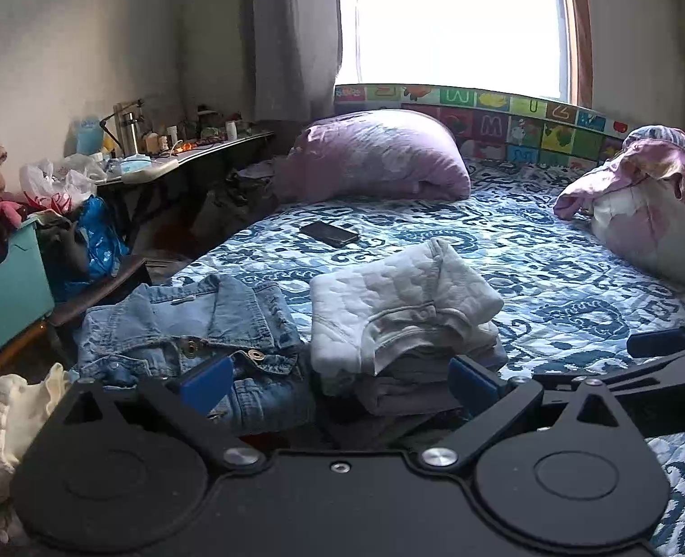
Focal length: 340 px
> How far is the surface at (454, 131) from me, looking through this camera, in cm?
142.5cm
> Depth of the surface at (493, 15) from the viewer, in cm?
113.0cm
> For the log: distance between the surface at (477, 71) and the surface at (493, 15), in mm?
346mm
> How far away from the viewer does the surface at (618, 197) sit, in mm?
694mm
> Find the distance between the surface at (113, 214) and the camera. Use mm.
1055mm
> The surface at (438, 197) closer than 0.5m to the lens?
No
